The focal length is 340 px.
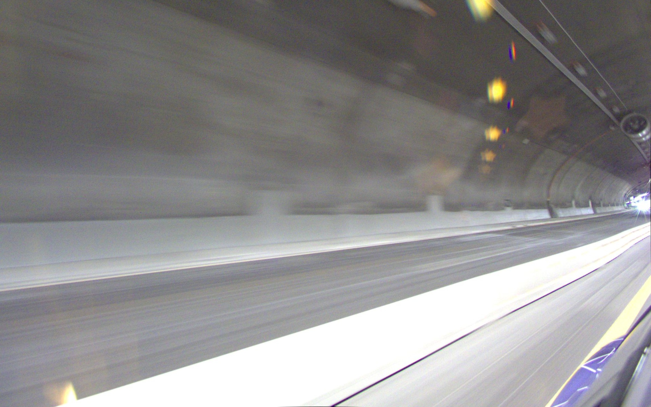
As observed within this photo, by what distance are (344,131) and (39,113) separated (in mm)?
8596

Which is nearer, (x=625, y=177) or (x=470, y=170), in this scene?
(x=470, y=170)

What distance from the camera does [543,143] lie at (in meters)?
23.6

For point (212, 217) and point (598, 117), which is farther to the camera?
point (598, 117)

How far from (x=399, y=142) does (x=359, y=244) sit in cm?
542

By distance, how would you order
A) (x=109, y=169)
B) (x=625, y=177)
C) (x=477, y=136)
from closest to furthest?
1. (x=109, y=169)
2. (x=477, y=136)
3. (x=625, y=177)

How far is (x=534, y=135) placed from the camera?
849 inches

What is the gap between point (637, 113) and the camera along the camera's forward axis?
23.3 meters

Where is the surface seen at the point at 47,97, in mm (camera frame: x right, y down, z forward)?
(-5667, -2036, 6981)

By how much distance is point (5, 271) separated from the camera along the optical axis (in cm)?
630

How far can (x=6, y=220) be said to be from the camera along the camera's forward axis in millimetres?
6785

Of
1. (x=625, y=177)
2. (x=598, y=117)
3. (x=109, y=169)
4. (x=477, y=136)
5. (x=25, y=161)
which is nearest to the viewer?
(x=25, y=161)

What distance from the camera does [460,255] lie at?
9.21m

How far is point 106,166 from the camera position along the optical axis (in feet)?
26.0

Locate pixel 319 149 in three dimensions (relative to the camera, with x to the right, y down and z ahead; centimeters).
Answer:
(-5, -170, 1198)

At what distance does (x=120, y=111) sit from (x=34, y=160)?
6.48 ft

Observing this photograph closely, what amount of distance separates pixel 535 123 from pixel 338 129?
15.1m

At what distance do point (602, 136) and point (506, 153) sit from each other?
14.4 meters

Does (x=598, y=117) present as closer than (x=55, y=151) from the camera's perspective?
No

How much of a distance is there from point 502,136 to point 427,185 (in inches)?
253

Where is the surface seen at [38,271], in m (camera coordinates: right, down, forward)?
(-5.39, 1.32, 6.41)

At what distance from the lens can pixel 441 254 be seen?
9366 mm

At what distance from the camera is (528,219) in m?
25.1
